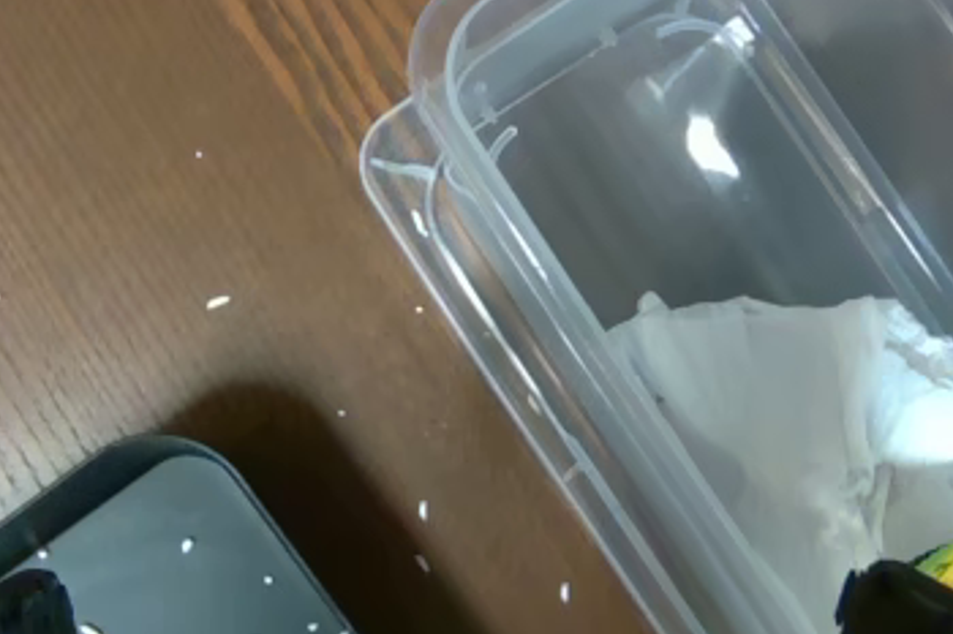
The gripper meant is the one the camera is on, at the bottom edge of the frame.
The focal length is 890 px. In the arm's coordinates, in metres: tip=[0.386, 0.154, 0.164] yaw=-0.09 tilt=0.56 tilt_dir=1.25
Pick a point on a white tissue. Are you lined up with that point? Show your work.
White tissue: pixel (823, 406)
Where the gripper would land: (363, 461)
Offset right in the picture ~ 0.129 m
Offset up in the picture ~ 0.019 m
Picture right, in the arm's axes = (cos(yaw), sin(yaw)) = (cos(-0.09), sin(-0.09)) = (0.996, -0.090)
Picture up, in the arm's axes = (-sin(yaw), cos(yaw)) = (0.090, 0.996)
Move = offset right * picture right + offset up * picture up = 0.129 * (0.996, -0.090) + 0.019 * (0.090, 0.996) = (0.130, 0.007) m
Target = tip + move = (0.386, 0.154) + (0.130, 0.007) = (0.516, 0.161) m
Distance to move = sqrt(0.130**2 + 0.007**2) = 0.130 m
Lined up (within 0.02 m)? 0.130 >= 0.02, so no
